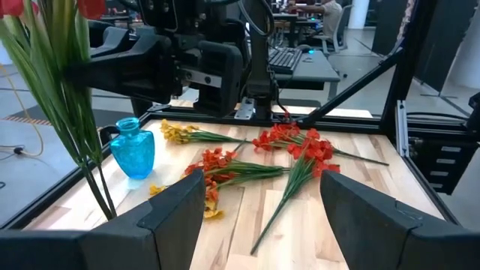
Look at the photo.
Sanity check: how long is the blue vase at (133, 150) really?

5.3in.

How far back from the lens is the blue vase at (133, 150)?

19.3in.

